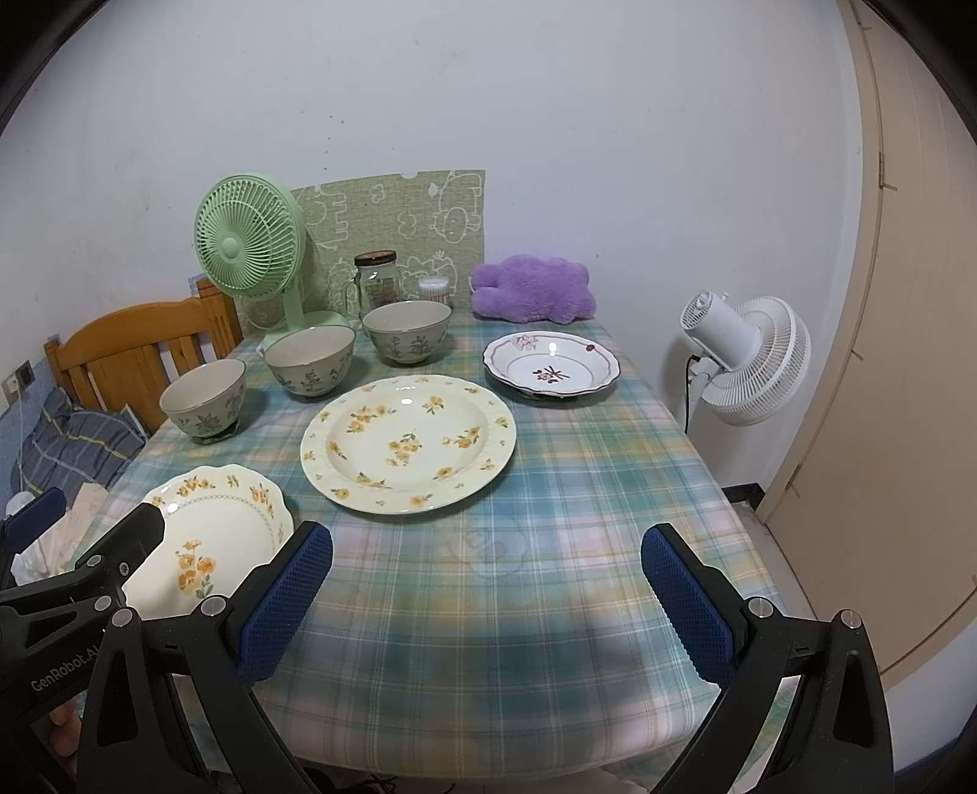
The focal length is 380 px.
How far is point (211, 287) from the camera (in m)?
0.605
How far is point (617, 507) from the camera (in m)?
0.309
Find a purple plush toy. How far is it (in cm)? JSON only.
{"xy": [527, 287], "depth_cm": 63.0}
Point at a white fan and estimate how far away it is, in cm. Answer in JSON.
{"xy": [755, 362], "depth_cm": 57.6}
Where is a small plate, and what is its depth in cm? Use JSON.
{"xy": [537, 362], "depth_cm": 51.7}
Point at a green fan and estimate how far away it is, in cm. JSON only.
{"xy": [249, 227], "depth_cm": 40.8}
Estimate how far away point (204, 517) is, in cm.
27.2
